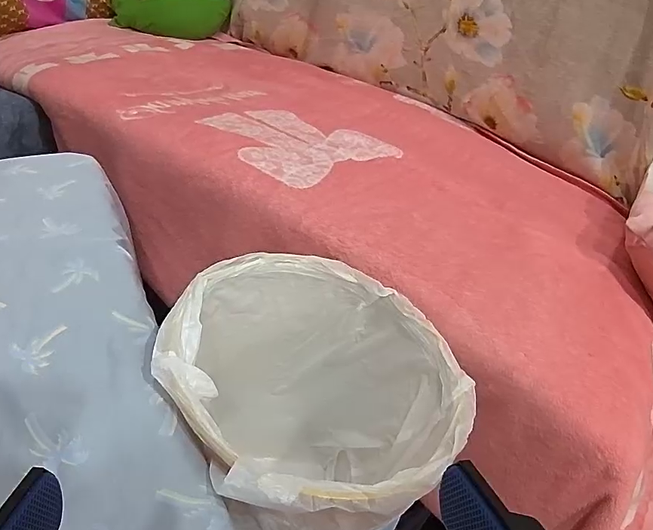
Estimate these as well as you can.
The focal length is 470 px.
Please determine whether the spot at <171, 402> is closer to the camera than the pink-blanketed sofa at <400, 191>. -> yep
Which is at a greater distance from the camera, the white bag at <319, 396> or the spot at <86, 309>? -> white bag at <319, 396>
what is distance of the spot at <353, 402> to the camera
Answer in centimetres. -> 49.2
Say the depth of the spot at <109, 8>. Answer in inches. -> 44.5
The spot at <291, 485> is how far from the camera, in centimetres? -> 25.3
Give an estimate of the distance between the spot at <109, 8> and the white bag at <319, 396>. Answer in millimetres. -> 1264
